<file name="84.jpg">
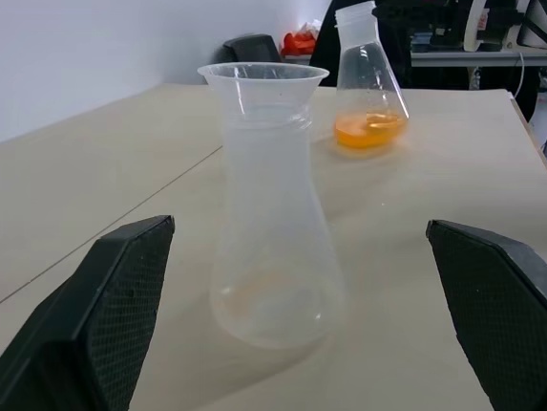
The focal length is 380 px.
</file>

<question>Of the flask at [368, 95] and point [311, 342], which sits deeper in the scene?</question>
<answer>The flask at [368, 95]</answer>
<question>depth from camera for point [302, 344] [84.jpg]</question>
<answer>About 216 millimetres</answer>
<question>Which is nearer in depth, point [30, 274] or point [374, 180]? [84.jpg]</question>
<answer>Point [30, 274]</answer>
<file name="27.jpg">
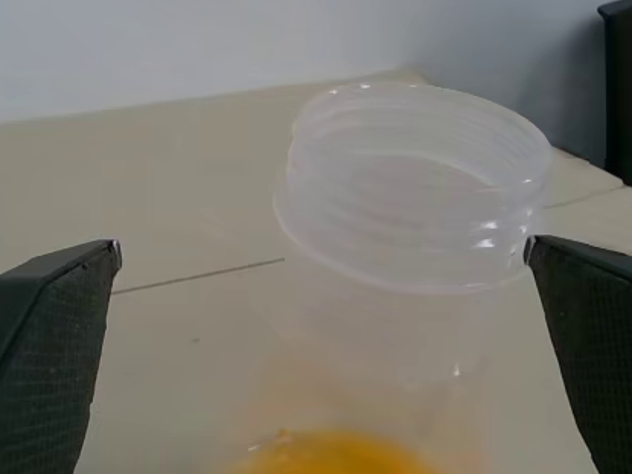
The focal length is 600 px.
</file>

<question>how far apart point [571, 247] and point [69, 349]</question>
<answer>About 73 millimetres</answer>
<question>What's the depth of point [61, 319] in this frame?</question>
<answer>About 74 millimetres</answer>
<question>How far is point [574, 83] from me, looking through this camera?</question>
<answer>About 887 millimetres</answer>
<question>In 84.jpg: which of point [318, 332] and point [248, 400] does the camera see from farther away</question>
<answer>Point [318, 332]</answer>
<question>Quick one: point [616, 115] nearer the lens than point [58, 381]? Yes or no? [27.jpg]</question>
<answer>No</answer>
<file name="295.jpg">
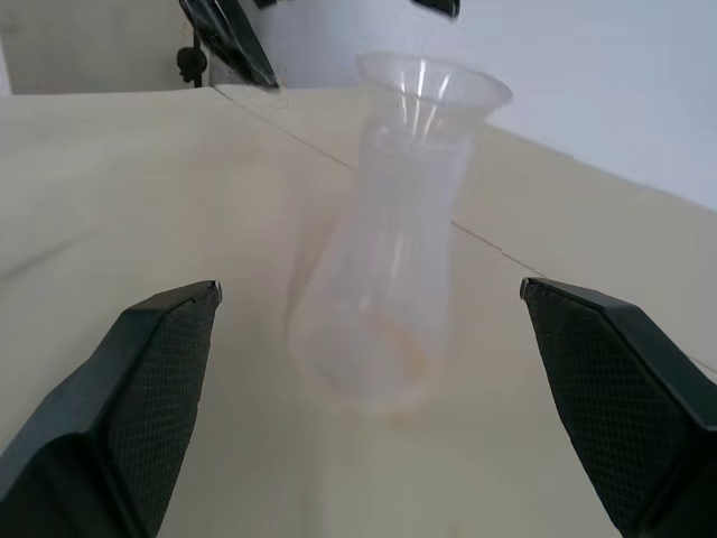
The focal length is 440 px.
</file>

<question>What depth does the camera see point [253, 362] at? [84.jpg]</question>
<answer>About 207 millimetres</answer>
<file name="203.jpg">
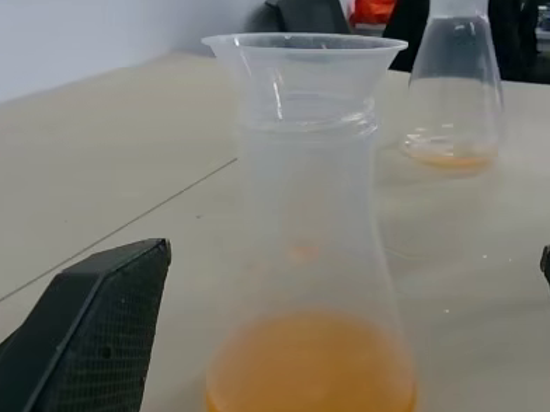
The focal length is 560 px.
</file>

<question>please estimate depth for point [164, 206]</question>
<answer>About 436 millimetres</answer>
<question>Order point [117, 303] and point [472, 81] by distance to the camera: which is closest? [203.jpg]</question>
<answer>Point [117, 303]</answer>
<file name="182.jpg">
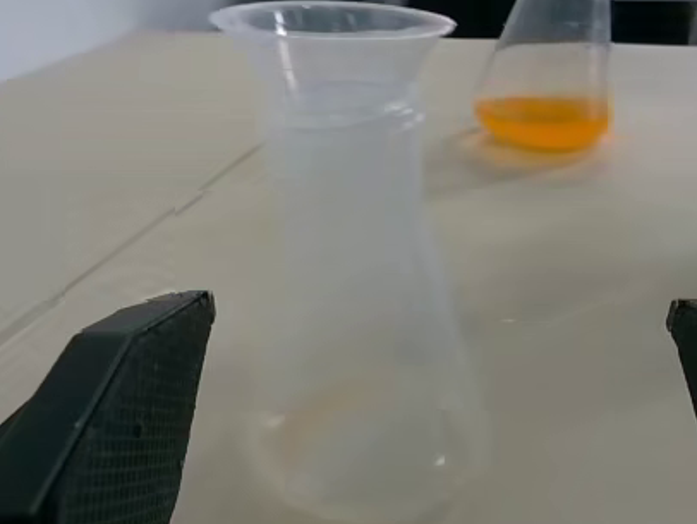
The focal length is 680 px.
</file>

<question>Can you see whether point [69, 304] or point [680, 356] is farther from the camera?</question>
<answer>Point [69, 304]</answer>
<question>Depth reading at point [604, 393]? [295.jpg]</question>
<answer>About 70 millimetres</answer>
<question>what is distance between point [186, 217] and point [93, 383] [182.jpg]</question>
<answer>About 377 millimetres</answer>
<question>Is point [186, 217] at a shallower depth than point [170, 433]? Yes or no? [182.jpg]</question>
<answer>No</answer>
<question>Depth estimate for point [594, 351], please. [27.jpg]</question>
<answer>About 82 millimetres</answer>
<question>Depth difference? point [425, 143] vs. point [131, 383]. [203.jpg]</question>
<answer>About 396 millimetres</answer>
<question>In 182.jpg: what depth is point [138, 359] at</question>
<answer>About 74 millimetres</answer>
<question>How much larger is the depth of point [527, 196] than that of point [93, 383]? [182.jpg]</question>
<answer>About 350 millimetres</answer>
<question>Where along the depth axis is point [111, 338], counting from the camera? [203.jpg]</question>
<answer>About 74 millimetres</answer>
